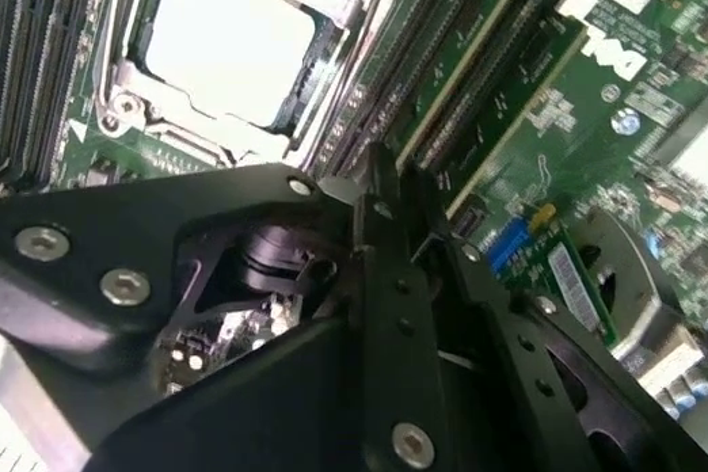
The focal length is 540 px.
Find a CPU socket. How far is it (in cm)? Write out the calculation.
Location: (251, 10)
Opposite edges: (107, 4), (368, 51)
Apparent size = sqrt((368 - 107)^2 + (51 - 4)^2) = 265 px
Actual size: about 7.9 cm
Distance = focal length * actual size / apparent size = 540 * 7.9 / 265 = 16.1 cm
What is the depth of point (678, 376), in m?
0.227
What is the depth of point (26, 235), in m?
0.070
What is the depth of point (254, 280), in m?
0.107
